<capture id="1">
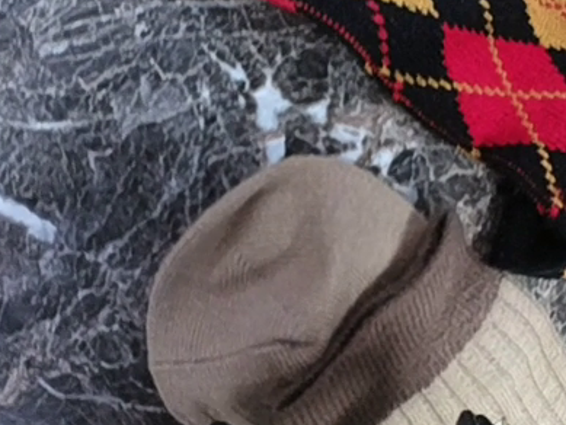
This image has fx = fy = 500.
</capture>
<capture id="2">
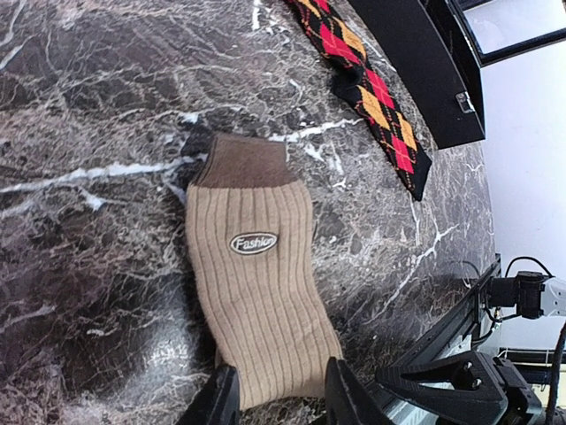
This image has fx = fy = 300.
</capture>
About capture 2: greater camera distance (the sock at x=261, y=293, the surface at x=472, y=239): surface at x=472, y=239
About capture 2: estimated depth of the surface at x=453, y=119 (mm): 349
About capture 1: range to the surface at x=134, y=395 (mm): 108
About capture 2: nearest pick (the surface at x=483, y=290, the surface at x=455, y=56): surface at x=455, y=56
